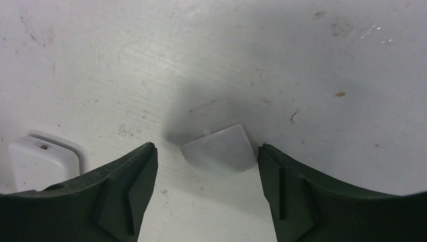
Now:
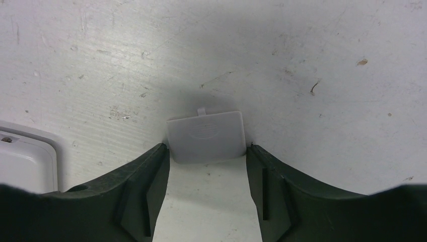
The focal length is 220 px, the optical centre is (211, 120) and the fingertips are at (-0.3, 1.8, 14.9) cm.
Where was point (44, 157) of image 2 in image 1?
[68, 162]
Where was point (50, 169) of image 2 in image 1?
[72, 172]
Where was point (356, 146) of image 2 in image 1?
[344, 174]
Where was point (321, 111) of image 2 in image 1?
[303, 138]
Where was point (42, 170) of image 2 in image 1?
[66, 173]
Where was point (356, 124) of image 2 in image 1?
[341, 153]
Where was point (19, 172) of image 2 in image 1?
[50, 173]
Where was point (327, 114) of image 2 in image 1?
[309, 141]
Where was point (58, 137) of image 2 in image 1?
[81, 147]
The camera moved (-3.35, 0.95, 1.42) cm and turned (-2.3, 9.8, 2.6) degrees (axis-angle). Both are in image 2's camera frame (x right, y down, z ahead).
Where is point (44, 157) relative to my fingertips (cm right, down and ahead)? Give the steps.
In image 1: (68, 162)
Lens distortion: small
With the camera's turn undone = (68, 162) rotated by (2.3, -9.8, -2.6) degrees = (11, 166)
Shift in x = 11 - 44 = -33 px
Pixels from centre = 11 - 211 = -200 px
Depth = (focal length · move right - pixels from centre · move ahead) / shift = (220 · (-3.35) - (-200) · 1.42) / (-33) = (-737 - (-284)) / (-33) = -453 / (-33) = 13.7 cm
Right of the camera ≈ -10.6 cm
Down from the camera ≈ 2.3 cm
Offset = (right, down, depth) - fingertips = (-10.6, 2.3, 13.7) - (-0.3, 1.8, 14.9) = (-10.3, 0.5, -1.2) cm
Is that point where the fingertips would close? no
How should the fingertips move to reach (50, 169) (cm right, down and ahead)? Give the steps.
In image 1: (72, 172)
Lens distortion: small
With the camera's turn undone = (72, 172) rotated by (2.3, -9.8, -2.6) degrees = (17, 177)
Shift in x = 17 - 50 = -33 px
Pixels from centre = 17 - 211 = -194 px
Depth = (focal length · move right - pixels from centre · move ahead) / shift = (220 · (-3.35) - (-194) · 1.42) / (-33) = (-737 - (-275.48)) / (-33) = -461.52 / (-33) = 14.0 cm
Right of the camera ≈ -10.5 cm
Down from the camera ≈ 3.1 cm
Offset = (right, down, depth) - fingertips = (-10.5, 3.1, 14.0) - (-0.3, 1.8, 14.9) = (-10.2, 1.3, -0.9) cm
Is that point where the fingertips would close? no
